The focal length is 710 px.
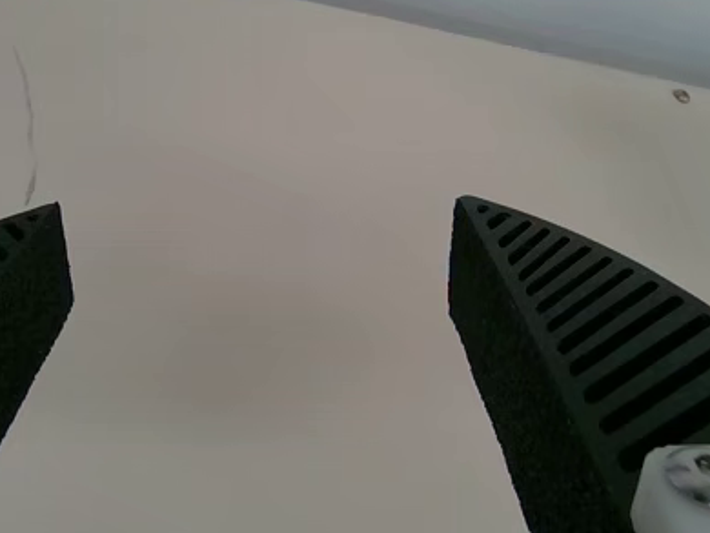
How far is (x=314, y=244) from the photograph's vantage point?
370 millimetres

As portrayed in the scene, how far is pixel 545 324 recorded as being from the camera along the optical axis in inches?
4.03

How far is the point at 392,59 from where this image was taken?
1.577ft

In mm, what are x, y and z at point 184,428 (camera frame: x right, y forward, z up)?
(-71, 296, -67)

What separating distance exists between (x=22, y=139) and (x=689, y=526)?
0.341m

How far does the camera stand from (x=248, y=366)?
0.321 meters

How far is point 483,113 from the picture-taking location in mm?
486

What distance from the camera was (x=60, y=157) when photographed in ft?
1.111

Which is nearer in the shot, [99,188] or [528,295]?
[528,295]

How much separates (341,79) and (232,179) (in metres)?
0.120

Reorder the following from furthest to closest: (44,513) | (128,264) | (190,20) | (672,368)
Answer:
(190,20) > (128,264) > (44,513) > (672,368)

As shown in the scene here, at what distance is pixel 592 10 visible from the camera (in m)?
0.578

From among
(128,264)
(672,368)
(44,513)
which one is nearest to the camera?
(672,368)

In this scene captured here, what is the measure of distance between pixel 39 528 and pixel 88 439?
0.036 metres

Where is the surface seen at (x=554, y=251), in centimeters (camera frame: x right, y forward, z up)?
(3.2, 11.6, 0.3)

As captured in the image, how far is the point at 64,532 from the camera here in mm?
259

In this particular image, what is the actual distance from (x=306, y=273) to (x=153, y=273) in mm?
77

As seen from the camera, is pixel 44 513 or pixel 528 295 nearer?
pixel 528 295

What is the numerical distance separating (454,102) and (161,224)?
0.759 ft

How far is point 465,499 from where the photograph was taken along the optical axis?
32.9cm

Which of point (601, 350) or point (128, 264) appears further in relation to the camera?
point (128, 264)

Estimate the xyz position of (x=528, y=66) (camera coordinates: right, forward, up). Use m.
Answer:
(0.132, 0.541, 0.153)

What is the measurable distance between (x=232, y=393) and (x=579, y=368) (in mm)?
234
